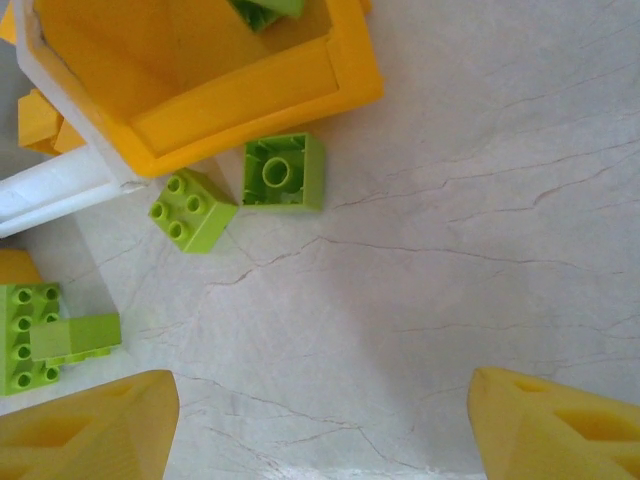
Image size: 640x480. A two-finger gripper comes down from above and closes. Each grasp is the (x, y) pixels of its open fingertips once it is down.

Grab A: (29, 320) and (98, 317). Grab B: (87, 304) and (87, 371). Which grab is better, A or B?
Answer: B

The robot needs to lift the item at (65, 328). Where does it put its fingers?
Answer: [[86, 298], [94, 377]]

